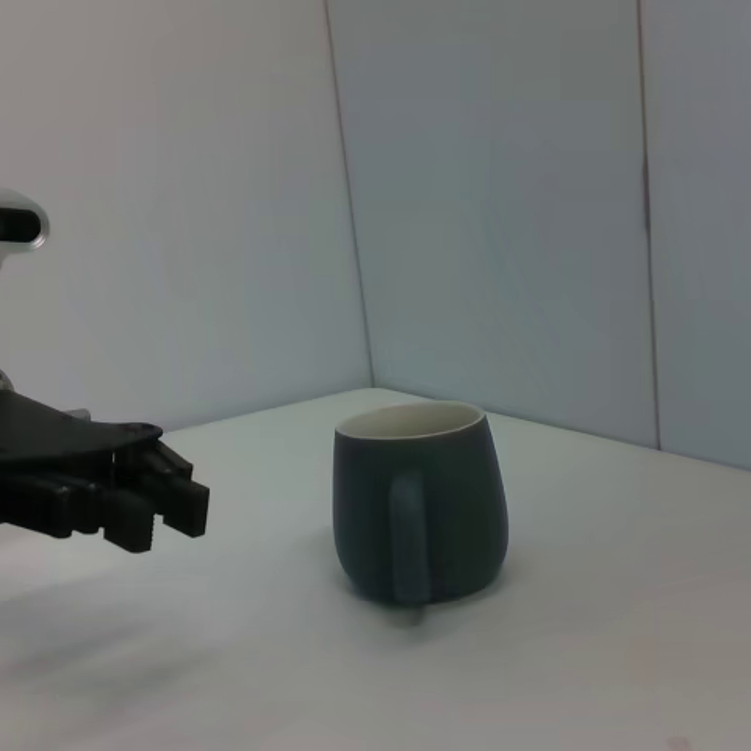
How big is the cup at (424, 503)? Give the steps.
Physical span ≈ 9.1 cm
Endpoints: (333, 514), (504, 494)
Apparent span = sqrt((504 - 333)^2 + (514 - 494)^2) = 172 px
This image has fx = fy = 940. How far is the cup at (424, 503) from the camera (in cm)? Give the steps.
Depth = focal length * physical span / apparent span = 940 * 9.1 / 172 = 49.7 cm
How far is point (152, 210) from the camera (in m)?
0.884
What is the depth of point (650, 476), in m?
0.638
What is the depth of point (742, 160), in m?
0.579
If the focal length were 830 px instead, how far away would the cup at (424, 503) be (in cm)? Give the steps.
Depth = focal length * physical span / apparent span = 830 * 9.1 / 172 = 43.9 cm
